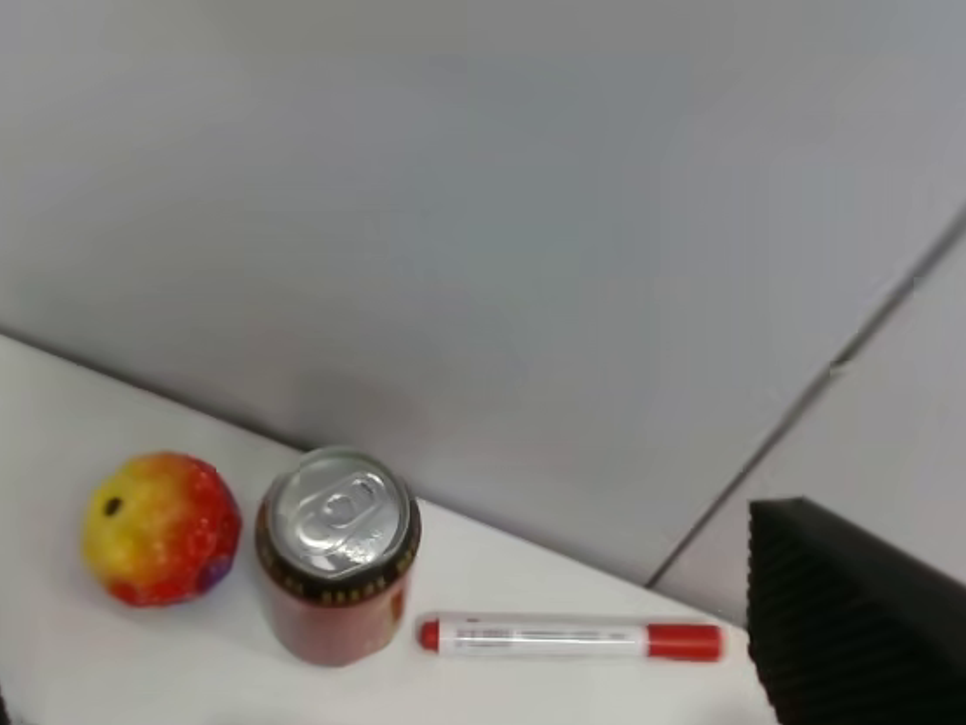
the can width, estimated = 6.2 cm
